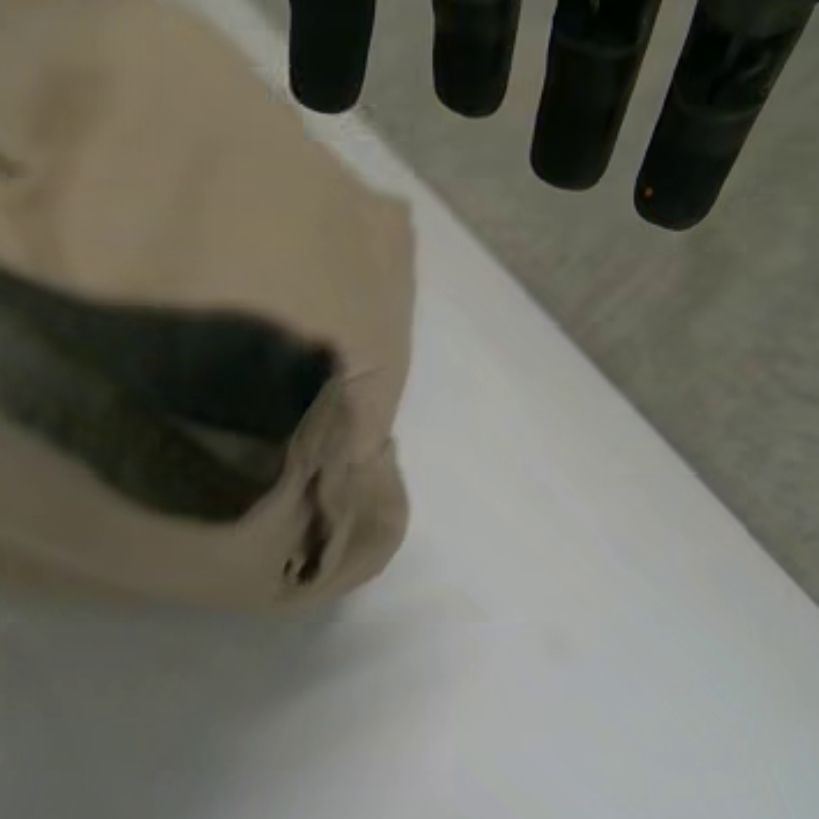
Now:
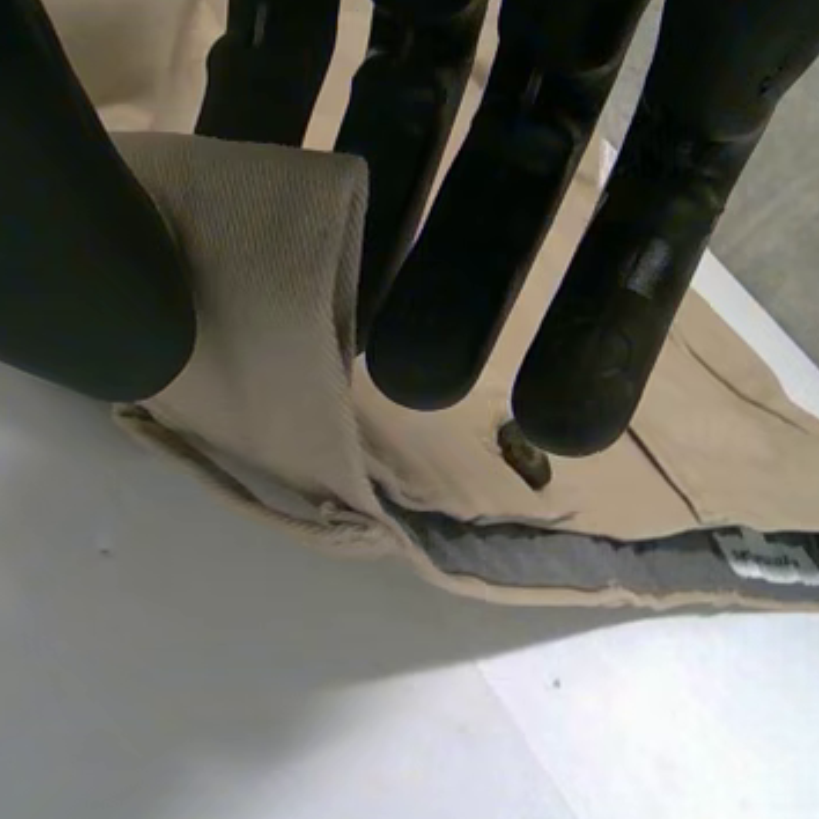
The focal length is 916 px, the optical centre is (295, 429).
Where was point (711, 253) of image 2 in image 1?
[569, 337]
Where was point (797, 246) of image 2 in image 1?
[649, 331]
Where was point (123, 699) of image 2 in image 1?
out of view
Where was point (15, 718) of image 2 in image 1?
out of view
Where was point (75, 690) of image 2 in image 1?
out of view
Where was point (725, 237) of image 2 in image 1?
[581, 321]
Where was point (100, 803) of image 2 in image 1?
out of view
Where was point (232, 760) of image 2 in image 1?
out of view
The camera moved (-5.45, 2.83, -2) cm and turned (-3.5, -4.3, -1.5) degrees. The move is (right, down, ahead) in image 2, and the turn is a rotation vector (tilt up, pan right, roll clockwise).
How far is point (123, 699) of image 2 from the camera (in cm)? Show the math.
In image 1: out of view, so can't triangulate
Depth by eye ≈ 15.5 cm
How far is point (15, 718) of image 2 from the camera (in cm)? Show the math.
In image 1: out of view, so can't triangulate
Depth by eye ≈ 14.4 cm
